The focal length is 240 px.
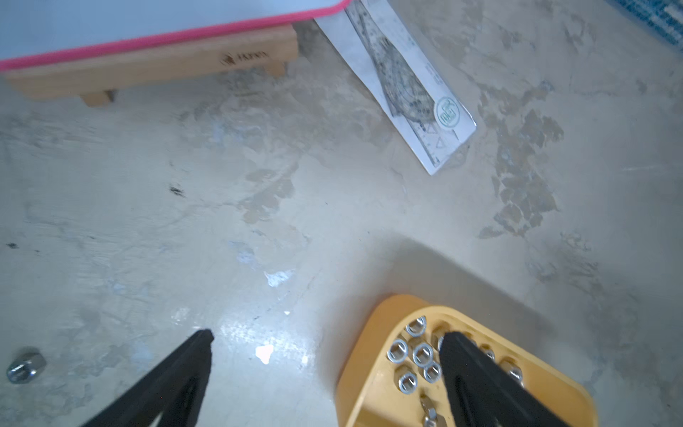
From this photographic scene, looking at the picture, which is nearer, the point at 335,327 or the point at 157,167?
the point at 157,167

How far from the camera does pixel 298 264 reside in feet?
0.783

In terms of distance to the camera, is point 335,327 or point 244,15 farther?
point 335,327

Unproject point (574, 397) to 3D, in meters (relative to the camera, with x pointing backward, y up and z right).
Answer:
(-0.235, -0.175, 0.239)

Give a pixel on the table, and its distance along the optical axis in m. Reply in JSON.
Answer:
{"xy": [332, 221], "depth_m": 0.244}

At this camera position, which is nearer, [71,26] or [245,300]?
[71,26]

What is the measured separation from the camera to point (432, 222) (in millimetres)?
265

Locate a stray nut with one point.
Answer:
[26, 367]

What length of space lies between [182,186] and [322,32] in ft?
0.638

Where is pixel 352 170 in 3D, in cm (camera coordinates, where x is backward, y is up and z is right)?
(-24.8, 3.6, 2.2)

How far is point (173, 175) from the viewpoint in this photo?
21.7 centimetres

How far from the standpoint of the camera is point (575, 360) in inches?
11.95

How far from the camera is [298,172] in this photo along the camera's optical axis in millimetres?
238

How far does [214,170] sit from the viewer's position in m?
0.223

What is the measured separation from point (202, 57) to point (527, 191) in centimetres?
35.9

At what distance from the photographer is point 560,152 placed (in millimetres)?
297

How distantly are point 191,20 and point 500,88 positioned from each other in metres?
0.317

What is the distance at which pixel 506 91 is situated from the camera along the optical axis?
282 millimetres

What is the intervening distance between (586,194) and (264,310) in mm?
413
